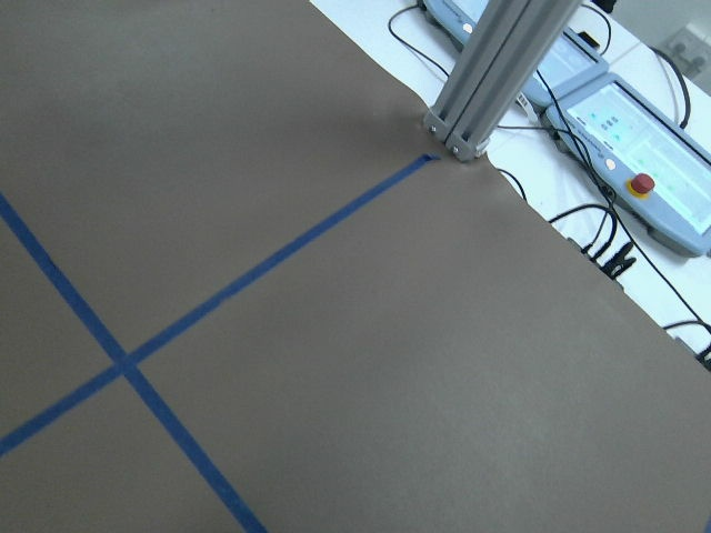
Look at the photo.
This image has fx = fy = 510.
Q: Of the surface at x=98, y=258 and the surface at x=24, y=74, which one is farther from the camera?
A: The surface at x=24, y=74
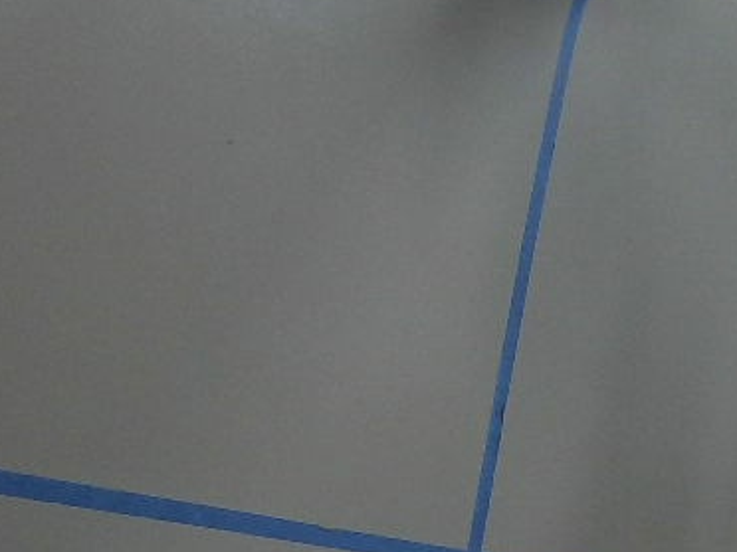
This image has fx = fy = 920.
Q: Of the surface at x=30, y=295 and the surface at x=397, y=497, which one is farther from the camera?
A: The surface at x=397, y=497
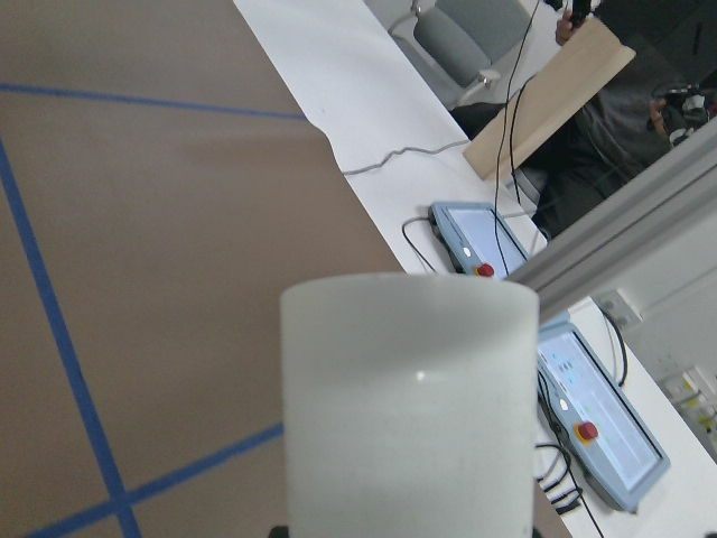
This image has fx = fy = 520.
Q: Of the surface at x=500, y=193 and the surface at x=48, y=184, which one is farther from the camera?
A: The surface at x=500, y=193
